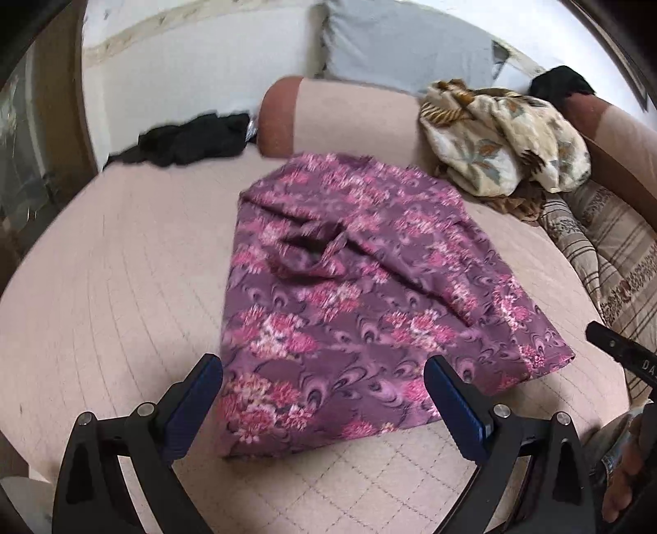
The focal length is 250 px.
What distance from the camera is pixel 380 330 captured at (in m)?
0.244

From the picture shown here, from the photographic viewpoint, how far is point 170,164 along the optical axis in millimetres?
470

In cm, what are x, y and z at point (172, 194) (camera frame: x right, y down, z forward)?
(-28.6, -16.5, 39.2)

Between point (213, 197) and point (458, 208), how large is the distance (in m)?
0.441

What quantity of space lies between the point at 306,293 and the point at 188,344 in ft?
0.435

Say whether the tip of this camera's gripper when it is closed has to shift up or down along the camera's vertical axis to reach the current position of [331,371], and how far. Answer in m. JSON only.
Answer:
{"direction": "down", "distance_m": 0.035}

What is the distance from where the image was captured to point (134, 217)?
0.339 m

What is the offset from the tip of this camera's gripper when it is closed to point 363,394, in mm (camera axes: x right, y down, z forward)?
(30, 52, 47)

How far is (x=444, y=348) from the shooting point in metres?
0.229

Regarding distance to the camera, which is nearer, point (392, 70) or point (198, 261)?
point (198, 261)

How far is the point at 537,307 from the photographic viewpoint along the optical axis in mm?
281

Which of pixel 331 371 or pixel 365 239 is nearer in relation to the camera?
pixel 331 371

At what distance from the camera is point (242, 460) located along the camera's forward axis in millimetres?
148

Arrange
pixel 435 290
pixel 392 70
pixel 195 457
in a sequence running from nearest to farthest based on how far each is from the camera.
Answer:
1. pixel 195 457
2. pixel 435 290
3. pixel 392 70

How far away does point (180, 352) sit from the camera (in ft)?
0.664

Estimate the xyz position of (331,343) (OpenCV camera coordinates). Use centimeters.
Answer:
(0.7, 5.6, 22.5)

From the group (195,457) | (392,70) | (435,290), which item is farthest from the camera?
(392,70)

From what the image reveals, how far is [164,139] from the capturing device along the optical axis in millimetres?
462

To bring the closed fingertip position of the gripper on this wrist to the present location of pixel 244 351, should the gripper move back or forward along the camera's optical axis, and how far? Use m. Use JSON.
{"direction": "forward", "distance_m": 0.058}

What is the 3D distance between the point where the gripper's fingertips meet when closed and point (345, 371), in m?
0.069

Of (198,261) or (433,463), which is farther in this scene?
(198,261)

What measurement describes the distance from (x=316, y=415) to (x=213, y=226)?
0.294m

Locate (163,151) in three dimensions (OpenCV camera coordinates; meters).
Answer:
(-0.397, -0.321, 0.467)

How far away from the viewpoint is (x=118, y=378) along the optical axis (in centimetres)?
16.8

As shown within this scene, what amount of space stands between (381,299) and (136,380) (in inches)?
10.51

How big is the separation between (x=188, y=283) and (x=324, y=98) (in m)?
0.552

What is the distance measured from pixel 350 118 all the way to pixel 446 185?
0.289m
